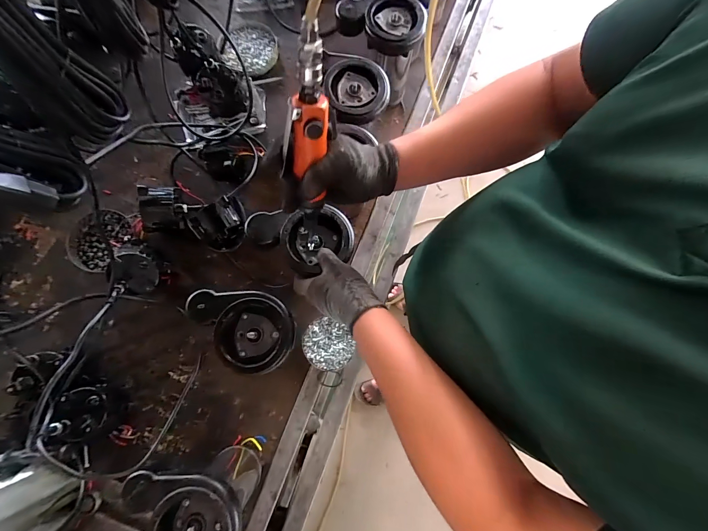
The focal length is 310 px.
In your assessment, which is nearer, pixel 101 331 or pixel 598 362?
pixel 598 362

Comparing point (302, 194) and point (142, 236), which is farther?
point (142, 236)

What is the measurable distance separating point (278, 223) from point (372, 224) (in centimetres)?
24.8

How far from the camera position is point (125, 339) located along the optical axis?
639 mm

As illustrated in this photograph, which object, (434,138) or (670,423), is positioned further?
(434,138)

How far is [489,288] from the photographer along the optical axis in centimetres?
30.3

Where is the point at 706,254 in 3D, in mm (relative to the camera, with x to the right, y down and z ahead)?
(182, -6, 162)

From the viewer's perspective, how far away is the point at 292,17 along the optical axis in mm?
797

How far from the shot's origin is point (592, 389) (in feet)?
0.64

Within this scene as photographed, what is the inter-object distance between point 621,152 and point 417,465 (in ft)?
1.03

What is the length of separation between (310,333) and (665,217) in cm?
54.7

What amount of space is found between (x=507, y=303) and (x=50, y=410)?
2.402ft

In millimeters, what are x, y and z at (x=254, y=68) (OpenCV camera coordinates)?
(-241, -477, 759)

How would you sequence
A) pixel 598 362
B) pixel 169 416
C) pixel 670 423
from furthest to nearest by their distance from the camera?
pixel 169 416
pixel 598 362
pixel 670 423

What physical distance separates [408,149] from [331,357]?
40.9 centimetres

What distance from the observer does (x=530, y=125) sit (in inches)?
14.89

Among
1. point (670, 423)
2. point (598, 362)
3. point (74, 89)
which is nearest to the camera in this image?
point (670, 423)

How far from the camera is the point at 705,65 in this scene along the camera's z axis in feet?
0.59

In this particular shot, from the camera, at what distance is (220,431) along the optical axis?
2.000ft

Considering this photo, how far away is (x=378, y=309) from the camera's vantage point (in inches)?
15.54

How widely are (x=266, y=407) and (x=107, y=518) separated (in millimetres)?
348

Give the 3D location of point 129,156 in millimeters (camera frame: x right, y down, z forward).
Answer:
(-515, -249, 716)

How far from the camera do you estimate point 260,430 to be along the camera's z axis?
61.4 centimetres
